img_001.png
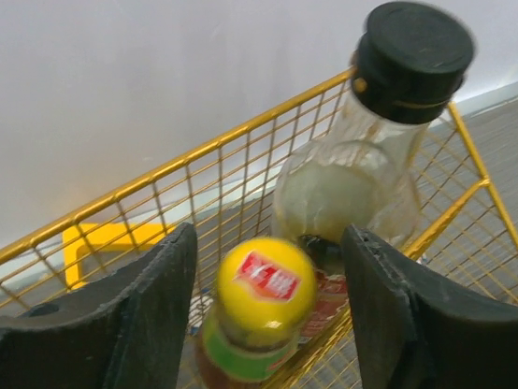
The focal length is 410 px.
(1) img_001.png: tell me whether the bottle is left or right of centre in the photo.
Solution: right
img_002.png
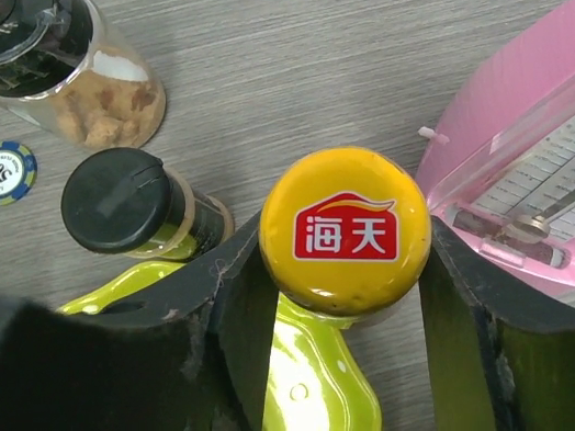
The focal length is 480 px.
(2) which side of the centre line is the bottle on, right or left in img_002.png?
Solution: left
